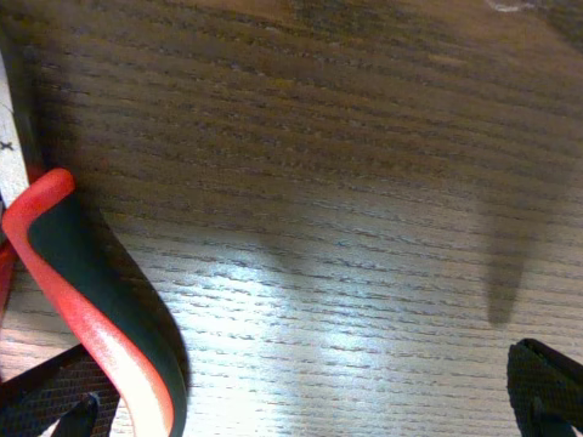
depth from camera for the point at (414, 41)
Around 0.070 m

Let me know the depth of the point at (26, 135).
Around 0.073 m

Guess how far the point at (371, 347) is from the lens.
Around 0.102 m

please estimate depth for the point at (520, 282)
Around 0.094 m

distance the point at (441, 253) and the point at (371, 347)
Around 0.032 m

